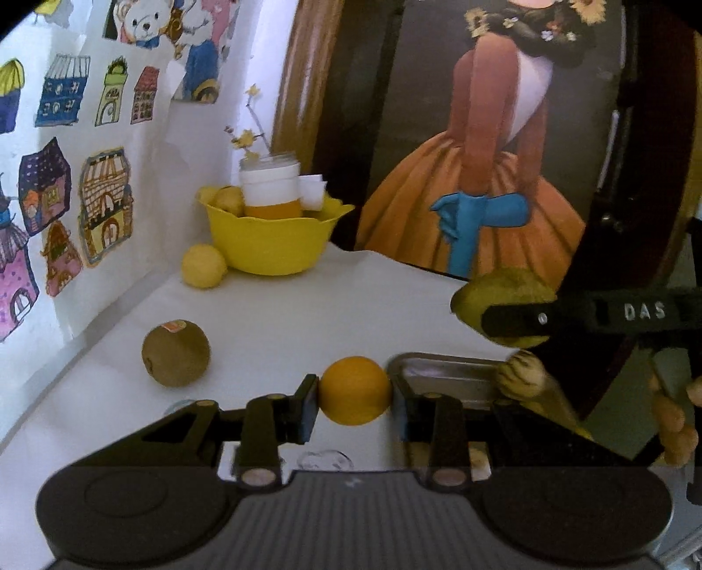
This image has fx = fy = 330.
Q1. Which is further off, the kiwi seen at (176, 352) or the spot at (349, 229)?
A1. the spot at (349, 229)

Q2. Which is further off, the small orange seen at (355, 390) or the metal tray seen at (442, 372)?
A2. the metal tray

Q3. Which is further off, the spot at (629, 379) or the spot at (618, 316)?
A3. the spot at (629, 379)

Q4. Which is further off, the spot at (344, 252) or the spot at (303, 349)?
A4. the spot at (344, 252)

Q5. If you measured straight from the small orange seen at (355, 390) to the kiwi seen at (176, 352) with a ruler, what would you get?
A5. about 0.173 metres

